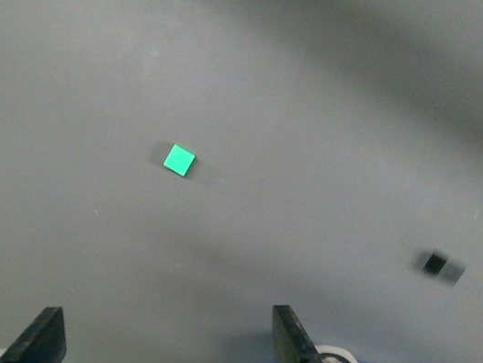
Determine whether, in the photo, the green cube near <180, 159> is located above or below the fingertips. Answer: above
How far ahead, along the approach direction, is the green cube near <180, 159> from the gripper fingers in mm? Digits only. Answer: 407
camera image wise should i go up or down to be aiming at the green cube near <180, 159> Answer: up
